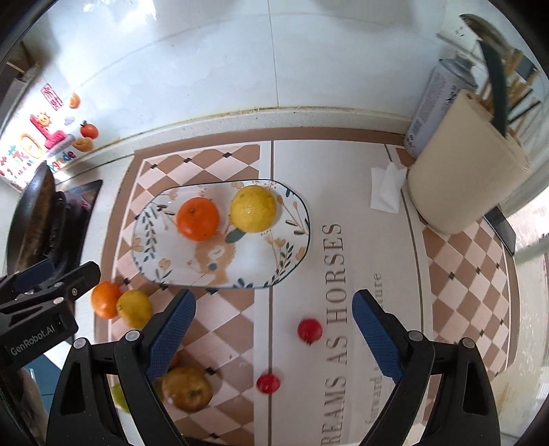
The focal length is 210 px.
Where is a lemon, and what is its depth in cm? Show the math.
Pixel: (252, 212)
Edges: (252, 185), (252, 232)
Span in the image = 232 - 185 = 47 px
Physical span: about 6.0 cm
Distance from the camera = focal length * physical span / span in the image = 210 * 6.0 / 47 = 26.8 cm
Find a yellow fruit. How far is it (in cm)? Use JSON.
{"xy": [134, 308], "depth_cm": 23.6}
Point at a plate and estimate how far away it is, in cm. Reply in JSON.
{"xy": [233, 259], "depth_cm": 29.2}
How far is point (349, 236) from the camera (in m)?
0.299
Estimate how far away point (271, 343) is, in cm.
25.5
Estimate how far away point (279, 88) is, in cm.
31.0
